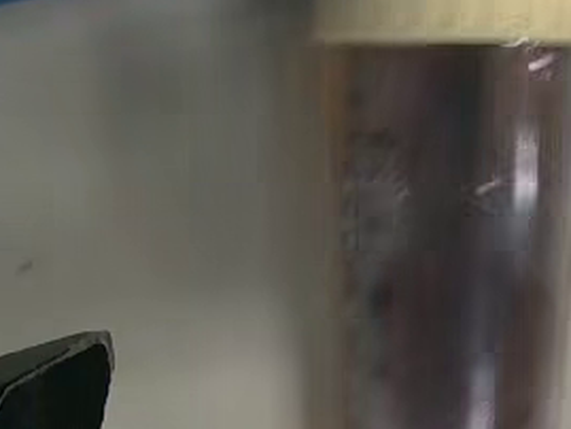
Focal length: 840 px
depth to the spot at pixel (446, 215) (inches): 4
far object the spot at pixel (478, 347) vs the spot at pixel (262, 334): spot at pixel (262, 334)
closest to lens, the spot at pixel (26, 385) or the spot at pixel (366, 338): spot at pixel (26, 385)
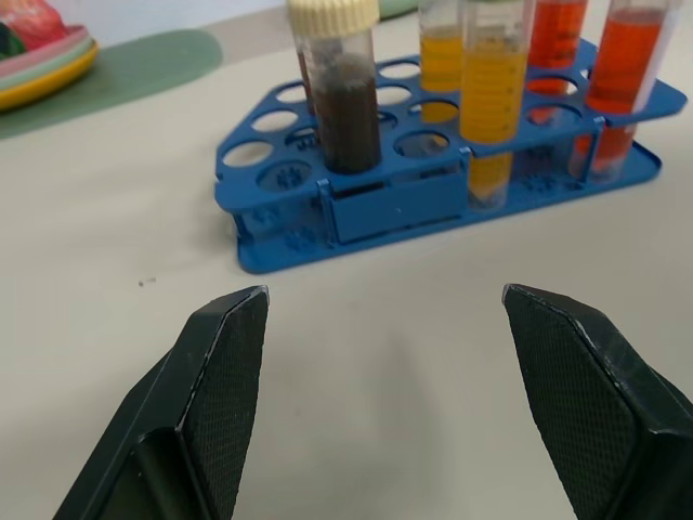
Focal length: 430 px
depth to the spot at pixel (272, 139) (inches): 10
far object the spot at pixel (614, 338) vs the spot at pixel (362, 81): spot at pixel (362, 81)
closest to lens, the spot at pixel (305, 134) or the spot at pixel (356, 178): spot at pixel (356, 178)
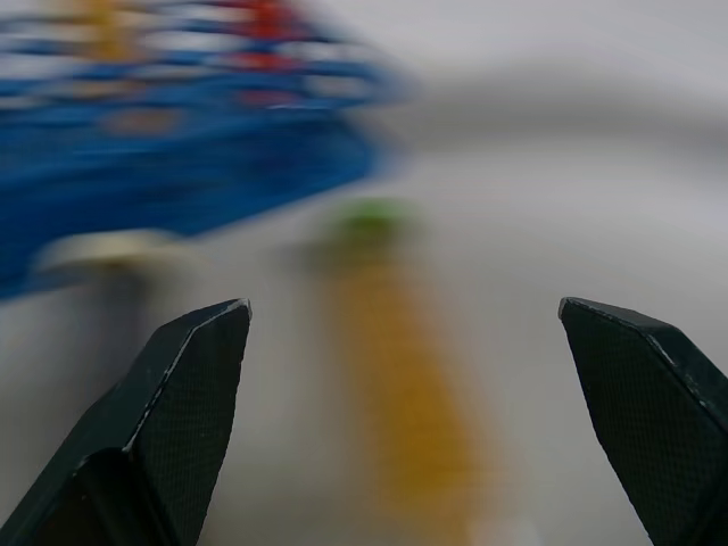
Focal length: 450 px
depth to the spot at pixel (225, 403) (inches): 3
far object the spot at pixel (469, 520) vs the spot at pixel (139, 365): spot at pixel (469, 520)
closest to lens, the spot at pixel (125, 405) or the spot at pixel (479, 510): spot at pixel (125, 405)
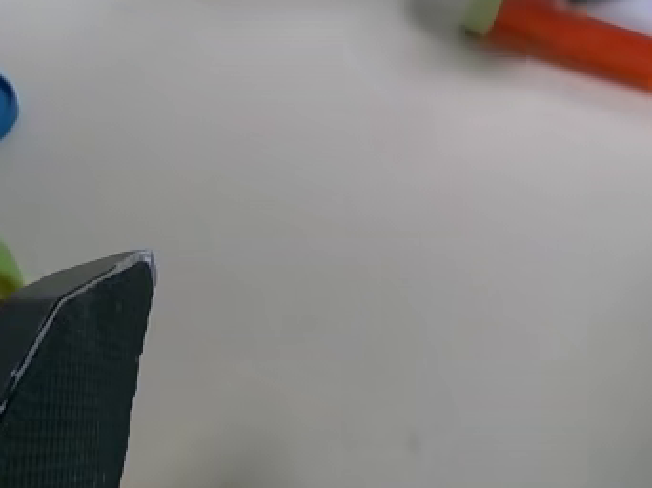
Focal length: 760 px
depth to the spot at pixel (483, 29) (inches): 10
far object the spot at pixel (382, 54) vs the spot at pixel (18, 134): spot at pixel (382, 54)
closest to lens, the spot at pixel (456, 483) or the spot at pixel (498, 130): spot at pixel (456, 483)
